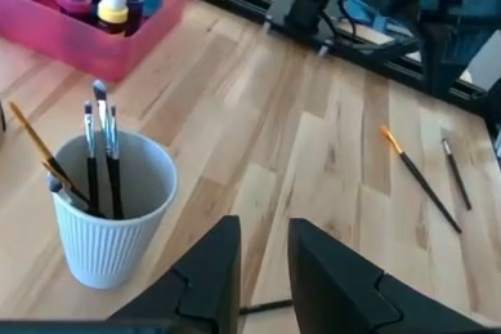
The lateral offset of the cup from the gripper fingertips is 3.5 inches left.
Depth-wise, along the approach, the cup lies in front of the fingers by 5.4 inches.
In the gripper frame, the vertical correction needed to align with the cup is 3.1 inches down.
